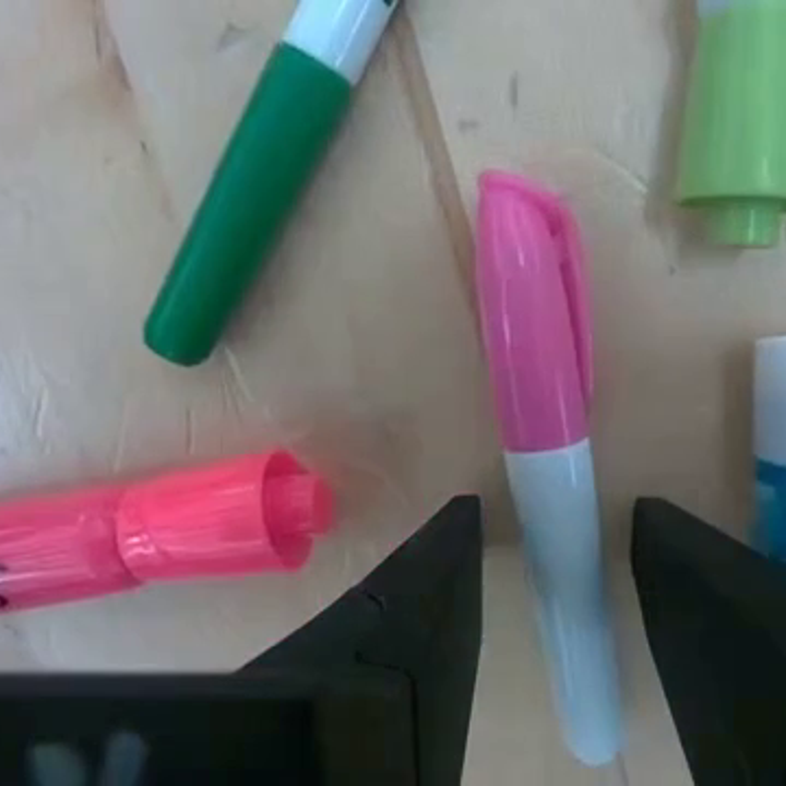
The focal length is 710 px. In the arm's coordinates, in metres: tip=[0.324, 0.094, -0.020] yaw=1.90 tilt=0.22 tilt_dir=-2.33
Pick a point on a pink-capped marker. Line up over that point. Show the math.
Pink-capped marker: pixel (536, 437)
Spot straight below the gripper: (560, 518)
Gap right in the picture ≈ -0.003 m
Gap up in the picture ≈ 0.016 m
Picture right, in the arm's axes = (cos(yaw), sin(yaw)) = (cos(1.90), sin(1.90)) = (-0.323, 0.946)
Picture up, in the arm's axes = (-sin(yaw), cos(yaw)) = (-0.946, -0.323)
Move = gap right * picture right + gap up * picture up = -0.003 * (-0.323, 0.946) + 0.016 * (-0.946, -0.323) = (-0.014, -0.008) m
Goal = tip + move = (0.324, 0.094) + (-0.014, -0.008) = (0.310, 0.086) m
Distance to move = sqrt((-0.014)^2 + (-0.008)^2) = 0.016 m
Lined up to begin with (within 0.02 m)? 0.016 < 0.02, so yes
